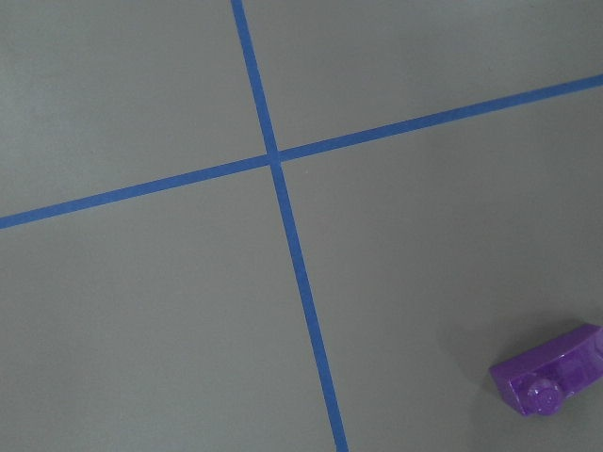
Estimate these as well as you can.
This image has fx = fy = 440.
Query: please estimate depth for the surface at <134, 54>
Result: 0.401m.
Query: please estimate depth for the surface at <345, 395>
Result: 0.377m.
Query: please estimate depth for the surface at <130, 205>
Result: 0.393m.
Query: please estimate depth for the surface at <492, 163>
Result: 0.385m.
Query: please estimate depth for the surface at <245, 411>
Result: 0.379m.
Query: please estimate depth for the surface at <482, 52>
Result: 0.391m.
